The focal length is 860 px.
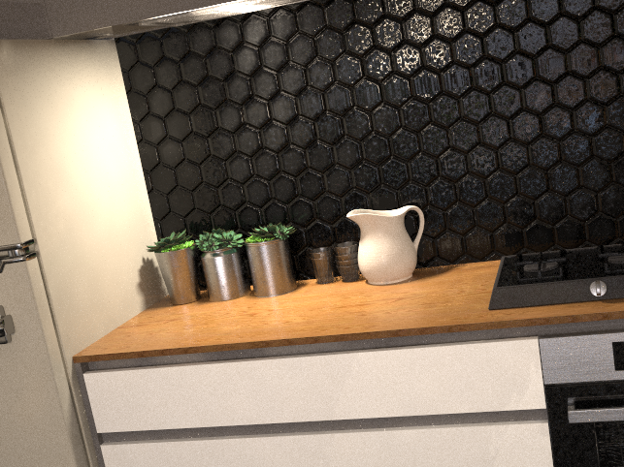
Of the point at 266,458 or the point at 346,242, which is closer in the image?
the point at 266,458

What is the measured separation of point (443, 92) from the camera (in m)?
2.45

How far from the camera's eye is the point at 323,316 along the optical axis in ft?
7.34

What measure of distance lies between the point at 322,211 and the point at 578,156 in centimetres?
77

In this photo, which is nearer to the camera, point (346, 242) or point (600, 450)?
point (600, 450)

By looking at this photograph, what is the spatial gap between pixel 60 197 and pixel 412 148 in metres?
0.99

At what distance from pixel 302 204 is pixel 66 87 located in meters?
0.76

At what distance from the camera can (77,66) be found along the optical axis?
247 centimetres

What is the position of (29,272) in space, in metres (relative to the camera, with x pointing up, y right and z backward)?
(-0.10, -0.70, -2.15)

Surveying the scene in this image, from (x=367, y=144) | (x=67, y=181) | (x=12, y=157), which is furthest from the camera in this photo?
(x=367, y=144)

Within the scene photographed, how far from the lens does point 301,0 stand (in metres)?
2.42

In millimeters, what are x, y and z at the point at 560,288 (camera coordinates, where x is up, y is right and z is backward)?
(-128, 580, -1985)

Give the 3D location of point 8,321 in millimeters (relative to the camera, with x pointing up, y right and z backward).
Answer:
(-220, -758, -2164)

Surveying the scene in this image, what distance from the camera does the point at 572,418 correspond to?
191 centimetres

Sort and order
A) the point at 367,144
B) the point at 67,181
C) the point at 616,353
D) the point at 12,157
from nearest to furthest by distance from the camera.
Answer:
1. the point at 616,353
2. the point at 12,157
3. the point at 67,181
4. the point at 367,144

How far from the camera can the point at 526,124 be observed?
241 centimetres

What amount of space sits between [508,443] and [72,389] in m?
1.13

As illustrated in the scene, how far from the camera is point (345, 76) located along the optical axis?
8.26ft

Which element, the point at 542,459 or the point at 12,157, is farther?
the point at 12,157

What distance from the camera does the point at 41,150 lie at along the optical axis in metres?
2.26

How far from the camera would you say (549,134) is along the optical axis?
2396mm

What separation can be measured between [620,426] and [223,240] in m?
1.27

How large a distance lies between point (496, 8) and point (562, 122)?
36 cm
